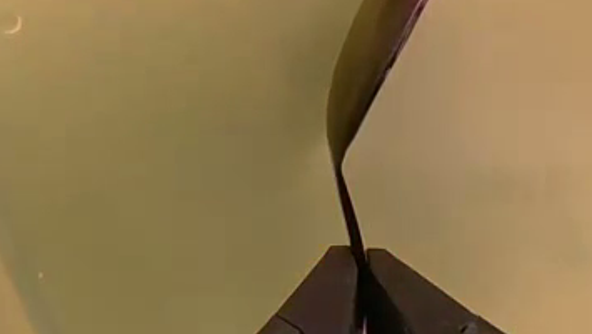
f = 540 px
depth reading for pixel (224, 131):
11.9 centimetres
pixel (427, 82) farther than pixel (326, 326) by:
5.3 centimetres
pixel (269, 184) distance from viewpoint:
12.1 centimetres
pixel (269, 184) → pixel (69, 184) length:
4.3 centimetres
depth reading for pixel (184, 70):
11.8 centimetres
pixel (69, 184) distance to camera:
11.6 centimetres
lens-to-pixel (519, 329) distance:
12.8 centimetres
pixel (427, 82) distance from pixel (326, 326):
7.1 centimetres
